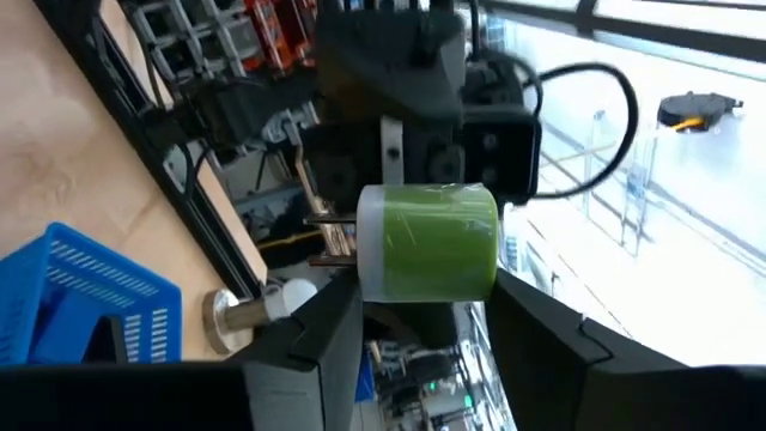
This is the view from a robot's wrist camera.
1. width of the green roll less than 8.4 cm?
1: Yes 2: No
1
2. To get the green roll over to the blue basket at pixel (73, 283), would it have to go right or left in the image?
1: right 2: left
2
3. Would you say the green roll is farther from the viewer than the blue basket at pixel (73, 283), or closer to the viewer?
1: closer 2: farther
1
